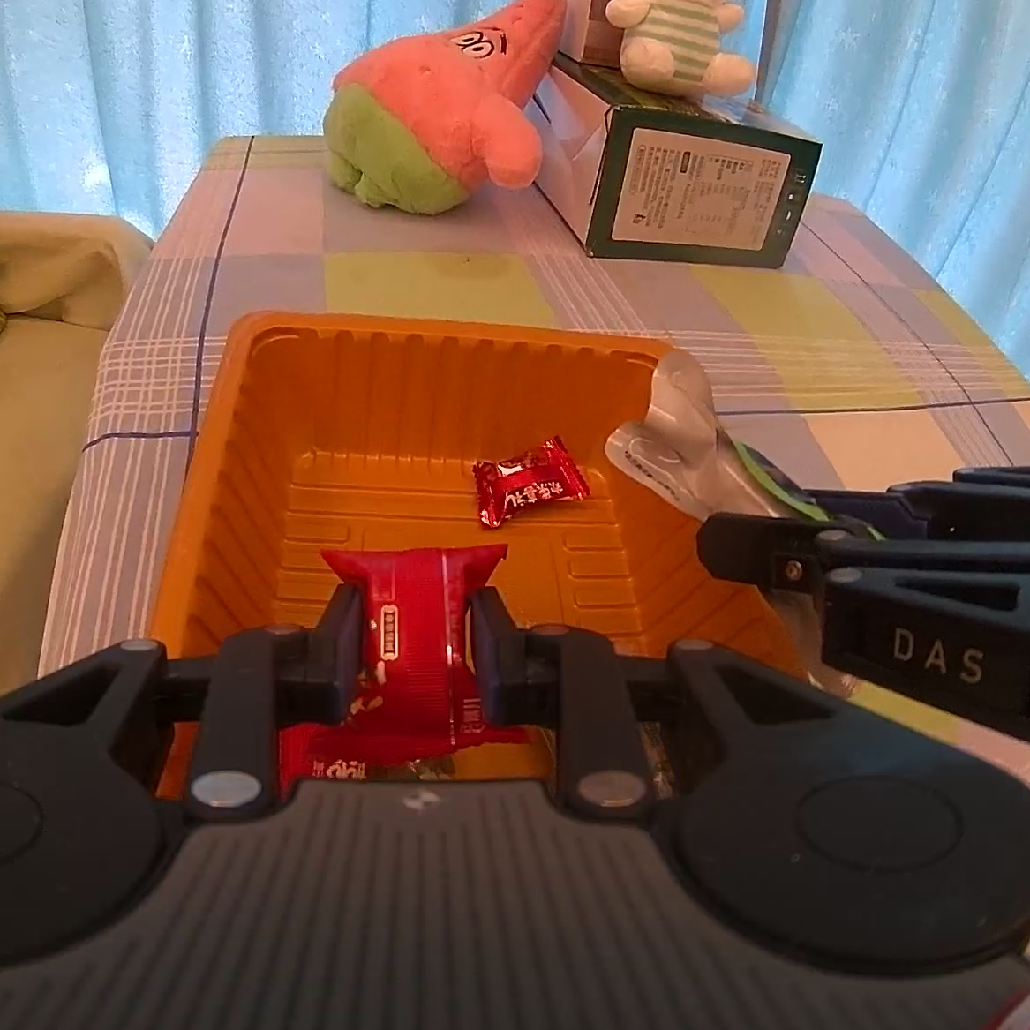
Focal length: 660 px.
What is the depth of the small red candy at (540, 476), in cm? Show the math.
True span: about 5.1 cm
Edges: (476, 498), (576, 465)
Span in pixels = sqrt((576 - 476)^2 + (498 - 465)^2) = 105 px
Distance = focal length * true span / span in pixels = 660 * 5.1 / 105 = 32.1 cm
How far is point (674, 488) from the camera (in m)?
0.189
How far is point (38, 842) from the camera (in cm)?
4.6
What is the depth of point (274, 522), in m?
0.279
